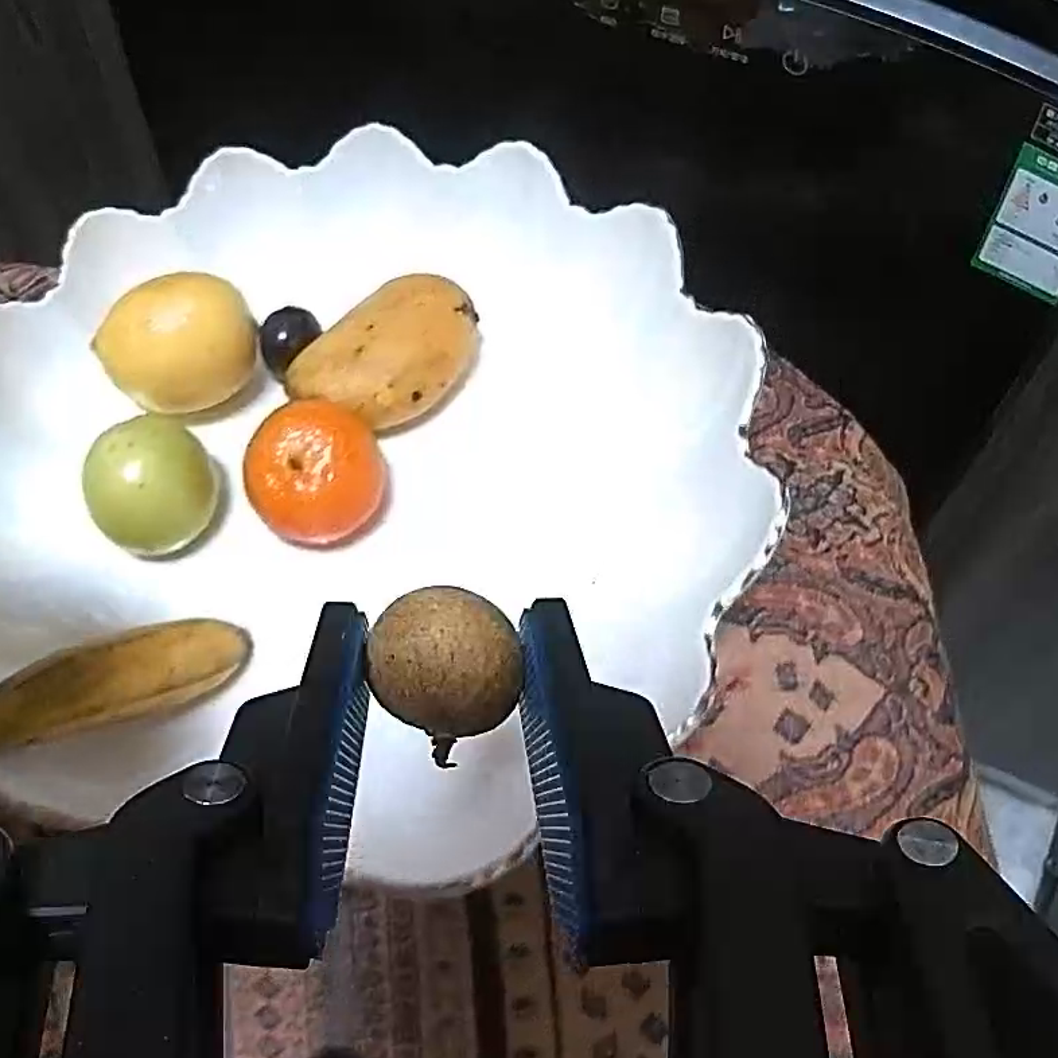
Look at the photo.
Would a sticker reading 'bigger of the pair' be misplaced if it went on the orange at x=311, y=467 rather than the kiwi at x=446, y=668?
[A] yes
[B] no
B
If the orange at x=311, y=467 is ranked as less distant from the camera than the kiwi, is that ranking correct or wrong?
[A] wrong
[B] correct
A
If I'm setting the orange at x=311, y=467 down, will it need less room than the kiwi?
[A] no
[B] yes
A
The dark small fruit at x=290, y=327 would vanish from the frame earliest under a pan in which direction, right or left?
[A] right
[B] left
A
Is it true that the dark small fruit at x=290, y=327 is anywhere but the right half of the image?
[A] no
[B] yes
B
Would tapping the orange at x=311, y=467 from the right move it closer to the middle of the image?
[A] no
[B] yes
A
